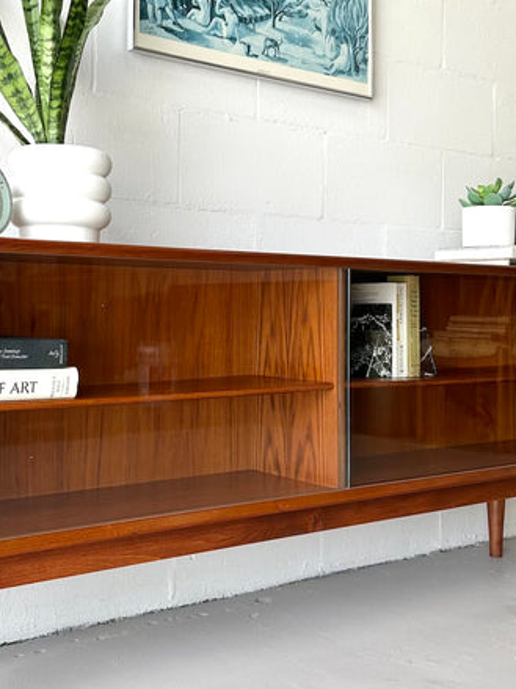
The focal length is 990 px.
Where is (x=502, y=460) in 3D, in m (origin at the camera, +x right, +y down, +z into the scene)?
(0.58, 0.27, 2.39)

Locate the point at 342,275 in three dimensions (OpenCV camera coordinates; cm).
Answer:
(17, -14, 202)

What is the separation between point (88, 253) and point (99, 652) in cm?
82

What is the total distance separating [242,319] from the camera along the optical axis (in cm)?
203

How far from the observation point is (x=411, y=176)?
270 centimetres

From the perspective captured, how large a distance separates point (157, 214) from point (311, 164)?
49 cm

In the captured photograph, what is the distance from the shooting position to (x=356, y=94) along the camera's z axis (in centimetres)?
254

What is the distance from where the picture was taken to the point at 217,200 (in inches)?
89.8

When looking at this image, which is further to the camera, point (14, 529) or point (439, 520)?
point (439, 520)

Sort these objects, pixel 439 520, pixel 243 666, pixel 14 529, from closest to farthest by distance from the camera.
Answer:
pixel 14 529
pixel 243 666
pixel 439 520

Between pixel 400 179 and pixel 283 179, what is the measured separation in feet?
1.39

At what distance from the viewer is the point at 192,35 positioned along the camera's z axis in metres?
2.20

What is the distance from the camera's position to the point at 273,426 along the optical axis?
206 cm

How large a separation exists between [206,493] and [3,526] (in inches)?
17.0

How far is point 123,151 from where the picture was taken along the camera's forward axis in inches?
83.1

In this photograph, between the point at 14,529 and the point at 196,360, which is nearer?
the point at 14,529

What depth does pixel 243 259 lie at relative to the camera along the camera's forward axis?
6.20ft

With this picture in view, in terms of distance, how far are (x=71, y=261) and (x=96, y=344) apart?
7.4 inches

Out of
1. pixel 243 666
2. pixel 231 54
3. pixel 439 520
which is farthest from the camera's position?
pixel 439 520

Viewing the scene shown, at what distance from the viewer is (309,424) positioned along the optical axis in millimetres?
2056

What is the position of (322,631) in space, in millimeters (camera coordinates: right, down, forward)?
(133, 602, 2122)

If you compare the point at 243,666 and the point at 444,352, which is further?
the point at 444,352

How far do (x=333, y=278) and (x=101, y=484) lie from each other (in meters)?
0.62
